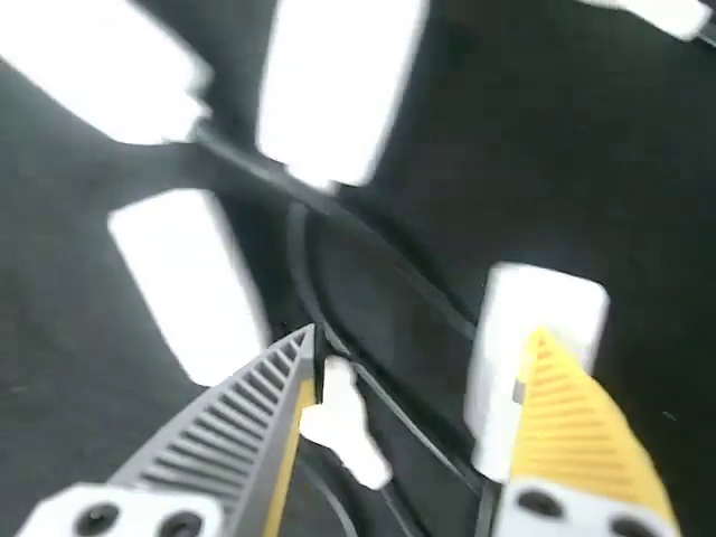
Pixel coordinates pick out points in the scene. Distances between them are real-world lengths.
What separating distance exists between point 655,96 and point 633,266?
4.4 centimetres

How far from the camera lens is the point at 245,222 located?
14.1cm

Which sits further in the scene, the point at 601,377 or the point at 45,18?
the point at 601,377

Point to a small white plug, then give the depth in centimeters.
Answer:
(335, 424), 14.9 centimeters

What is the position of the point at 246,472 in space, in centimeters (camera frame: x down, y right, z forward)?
(3.4, -1.6, 8.3)

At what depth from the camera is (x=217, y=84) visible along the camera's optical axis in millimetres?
135

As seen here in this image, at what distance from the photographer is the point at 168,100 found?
0.390ft

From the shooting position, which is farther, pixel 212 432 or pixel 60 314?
pixel 60 314

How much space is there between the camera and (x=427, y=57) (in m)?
0.13

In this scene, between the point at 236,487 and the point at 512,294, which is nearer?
the point at 236,487

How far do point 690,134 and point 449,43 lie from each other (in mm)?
67

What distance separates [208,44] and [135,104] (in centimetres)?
2.8

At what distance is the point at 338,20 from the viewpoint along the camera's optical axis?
108 mm

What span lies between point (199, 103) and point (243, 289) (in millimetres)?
47

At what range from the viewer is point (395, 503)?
0.508 feet

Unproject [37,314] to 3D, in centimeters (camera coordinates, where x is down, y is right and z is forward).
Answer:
(1.5, -9.0, 15.0)

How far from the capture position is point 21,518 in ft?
0.54

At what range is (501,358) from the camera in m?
0.14
